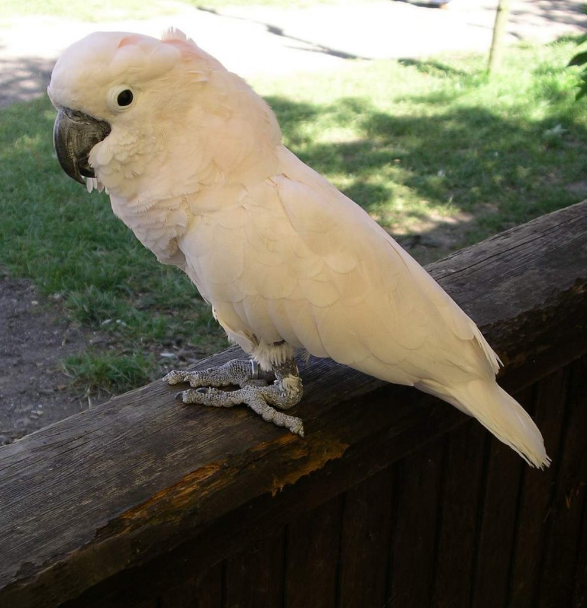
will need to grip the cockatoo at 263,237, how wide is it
7.1 inches.
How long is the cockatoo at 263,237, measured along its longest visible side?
17.7 inches.
